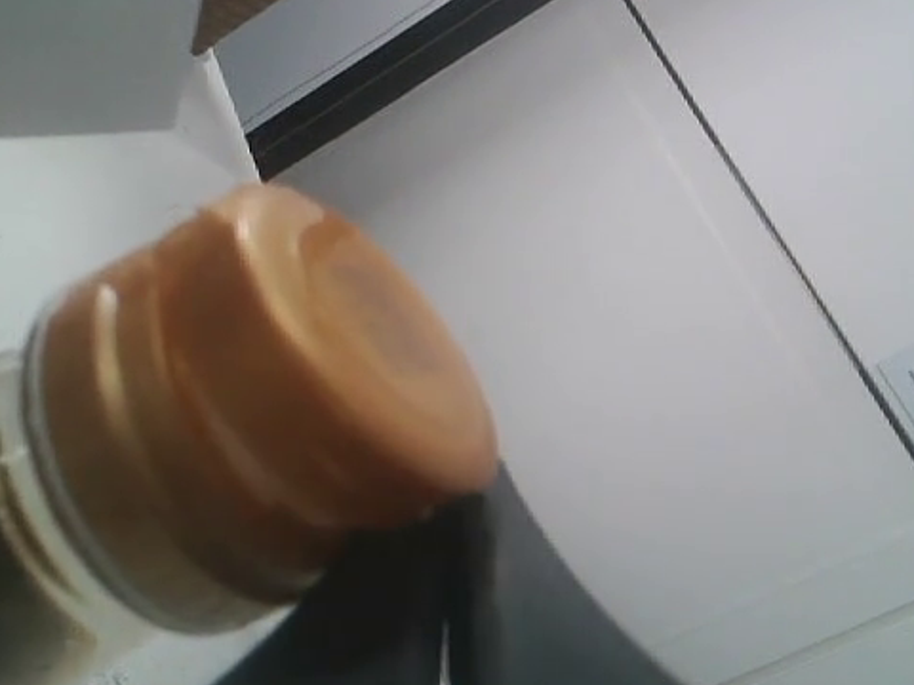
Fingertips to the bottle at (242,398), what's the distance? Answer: roughly 4.5 cm
